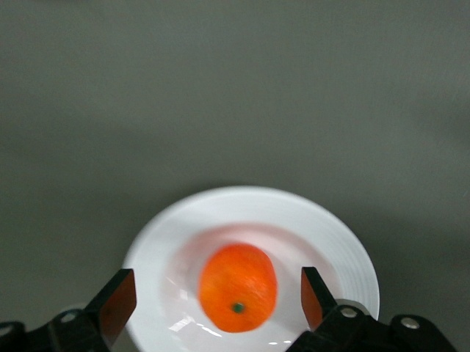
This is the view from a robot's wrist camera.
Input: how far and which way, in camera directions (left/right, up/down, forward/back), is the plate @ x=296, y=231 from the orange @ x=237, y=281?
Output: Right 4.8 centimeters, then up 3.3 centimeters, then forward 2.5 centimeters
Input: Does the orange @ x=237, y=281 come in narrower than 4.3 centimeters?
Output: No
